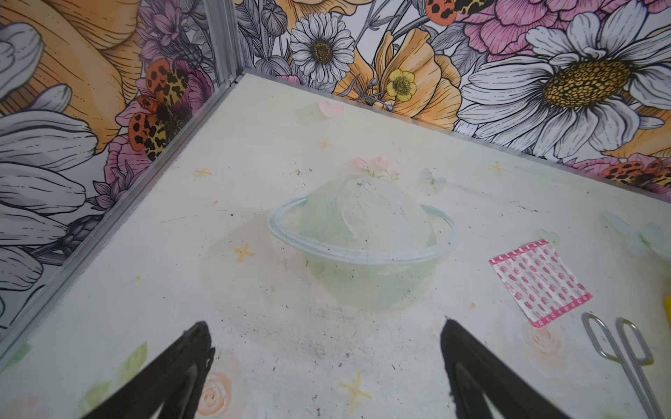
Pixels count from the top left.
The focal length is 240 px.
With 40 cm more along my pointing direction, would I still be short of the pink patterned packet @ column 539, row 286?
no
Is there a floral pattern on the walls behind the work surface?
Yes, the walls are covered in large printed flowers.
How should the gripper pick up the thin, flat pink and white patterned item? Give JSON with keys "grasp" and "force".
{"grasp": "pinch it by an edge or corner, keeping the fingertips close to the surface", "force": "light, so it doesn't crease or tear"}
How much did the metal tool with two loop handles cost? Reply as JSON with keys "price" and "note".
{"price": null, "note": "can't tell the price from a photo"}
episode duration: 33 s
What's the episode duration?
33 s
